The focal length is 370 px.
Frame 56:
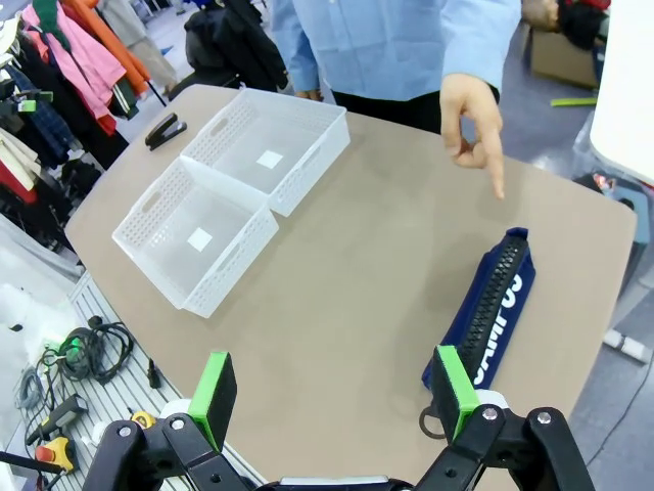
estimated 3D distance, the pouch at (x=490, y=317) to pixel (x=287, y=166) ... 47 cm
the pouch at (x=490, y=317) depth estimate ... 35 cm
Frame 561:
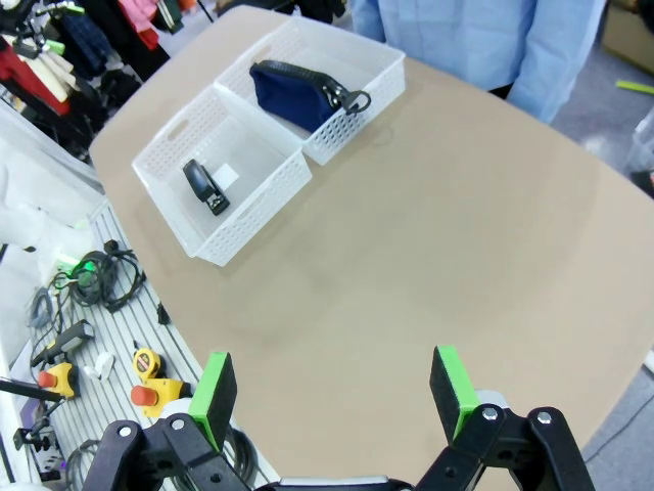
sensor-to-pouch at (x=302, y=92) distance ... 53 cm
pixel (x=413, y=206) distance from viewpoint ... 48 cm
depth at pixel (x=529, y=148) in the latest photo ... 45 cm
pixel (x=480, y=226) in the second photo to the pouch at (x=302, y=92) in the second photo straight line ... 33 cm
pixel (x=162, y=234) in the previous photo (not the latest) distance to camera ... 71 cm
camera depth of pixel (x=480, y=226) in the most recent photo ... 44 cm
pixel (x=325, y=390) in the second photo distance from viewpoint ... 42 cm
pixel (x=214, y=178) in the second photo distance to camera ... 62 cm
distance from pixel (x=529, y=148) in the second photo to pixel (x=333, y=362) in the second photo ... 39 cm
